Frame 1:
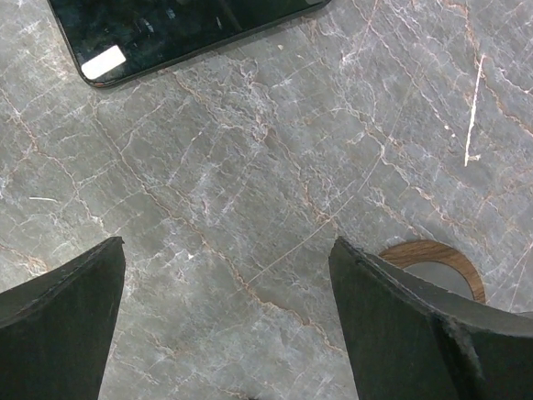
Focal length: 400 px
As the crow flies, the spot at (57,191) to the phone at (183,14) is 11.5 centimeters.
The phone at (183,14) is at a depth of 20.4 centimeters.
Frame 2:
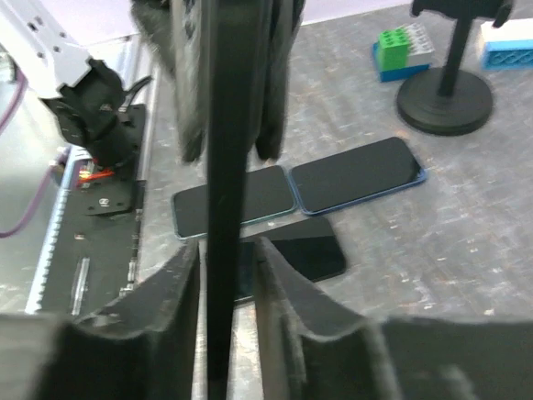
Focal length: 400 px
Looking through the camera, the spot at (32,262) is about 47.6 centimeters away.
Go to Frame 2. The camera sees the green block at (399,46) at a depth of 52.0 centimeters.
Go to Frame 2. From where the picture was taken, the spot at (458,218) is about 43.4 centimeters away.
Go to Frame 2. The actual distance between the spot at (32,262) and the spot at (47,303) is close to 7.1 centimeters.
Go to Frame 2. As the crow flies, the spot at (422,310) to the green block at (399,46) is 32.8 centimeters.
